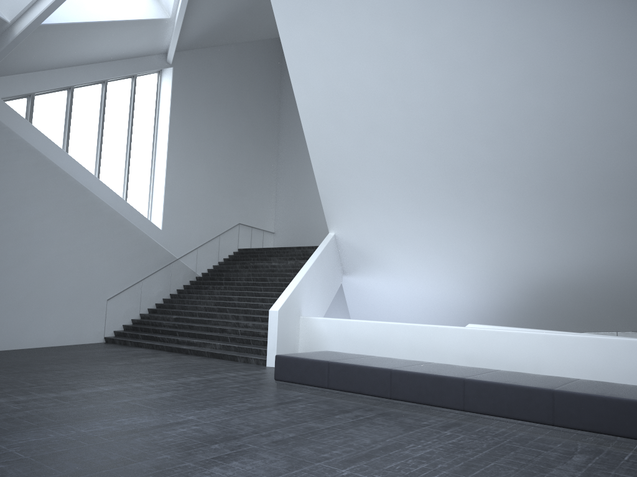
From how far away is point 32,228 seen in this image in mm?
14232

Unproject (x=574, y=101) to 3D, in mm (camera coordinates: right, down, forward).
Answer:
(4549, -2437, 9803)

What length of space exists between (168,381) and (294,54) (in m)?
8.01

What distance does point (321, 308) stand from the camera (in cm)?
1659

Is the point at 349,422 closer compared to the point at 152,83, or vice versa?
the point at 349,422

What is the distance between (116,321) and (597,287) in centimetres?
1346

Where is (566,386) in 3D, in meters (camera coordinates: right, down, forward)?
(3.20, 1.91, 7.13)

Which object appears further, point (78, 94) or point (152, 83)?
point (152, 83)

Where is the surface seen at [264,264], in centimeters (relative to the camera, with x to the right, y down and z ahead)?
(-200, 97, 2025)

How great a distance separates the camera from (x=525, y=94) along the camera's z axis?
404 inches

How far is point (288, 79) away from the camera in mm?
27574

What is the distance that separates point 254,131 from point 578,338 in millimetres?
18211

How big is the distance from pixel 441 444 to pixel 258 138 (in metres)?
21.0

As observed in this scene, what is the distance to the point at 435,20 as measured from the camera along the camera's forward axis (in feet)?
33.7

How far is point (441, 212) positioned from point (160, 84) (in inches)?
454

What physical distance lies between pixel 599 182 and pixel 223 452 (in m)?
8.86

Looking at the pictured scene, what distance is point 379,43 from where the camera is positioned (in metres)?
11.4

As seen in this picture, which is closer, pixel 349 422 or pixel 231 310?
pixel 349 422

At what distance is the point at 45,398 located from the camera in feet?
25.8

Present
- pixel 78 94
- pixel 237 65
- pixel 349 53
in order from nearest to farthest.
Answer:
pixel 349 53, pixel 78 94, pixel 237 65

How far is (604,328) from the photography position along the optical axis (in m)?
13.7

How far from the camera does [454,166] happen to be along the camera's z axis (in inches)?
500

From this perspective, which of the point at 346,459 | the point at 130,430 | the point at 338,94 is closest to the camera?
the point at 346,459
